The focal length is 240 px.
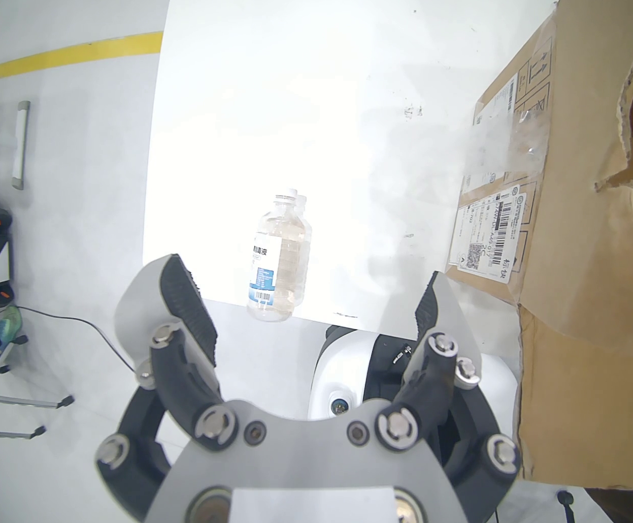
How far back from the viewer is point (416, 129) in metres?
0.327

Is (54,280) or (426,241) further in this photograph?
(54,280)

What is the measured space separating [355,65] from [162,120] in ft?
1.032

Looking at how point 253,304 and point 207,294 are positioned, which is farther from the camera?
point 207,294

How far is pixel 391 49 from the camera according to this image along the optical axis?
321 mm

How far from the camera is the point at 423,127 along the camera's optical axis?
326 mm

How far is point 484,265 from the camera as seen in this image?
23.6 cm

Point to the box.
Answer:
(553, 245)

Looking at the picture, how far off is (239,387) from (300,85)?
1.129m

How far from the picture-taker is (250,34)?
346 mm

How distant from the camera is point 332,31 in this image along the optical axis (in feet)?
1.079

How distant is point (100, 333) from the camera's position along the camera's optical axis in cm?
116.3

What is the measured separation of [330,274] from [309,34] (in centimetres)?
35.0

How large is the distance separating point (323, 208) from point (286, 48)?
241mm

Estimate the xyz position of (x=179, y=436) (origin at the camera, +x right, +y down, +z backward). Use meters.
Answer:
(-0.692, 0.886, -1.160)

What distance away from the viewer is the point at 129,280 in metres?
1.106

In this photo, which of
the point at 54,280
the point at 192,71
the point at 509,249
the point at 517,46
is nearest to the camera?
the point at 509,249

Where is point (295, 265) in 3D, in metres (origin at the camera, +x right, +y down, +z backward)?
(-0.029, 0.006, -0.334)

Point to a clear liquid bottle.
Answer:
(277, 260)
